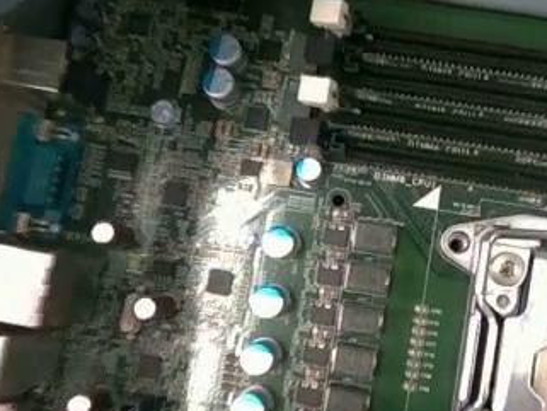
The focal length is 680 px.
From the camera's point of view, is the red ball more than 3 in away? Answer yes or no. Red ball not found
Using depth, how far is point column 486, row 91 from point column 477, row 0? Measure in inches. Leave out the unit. 1.0
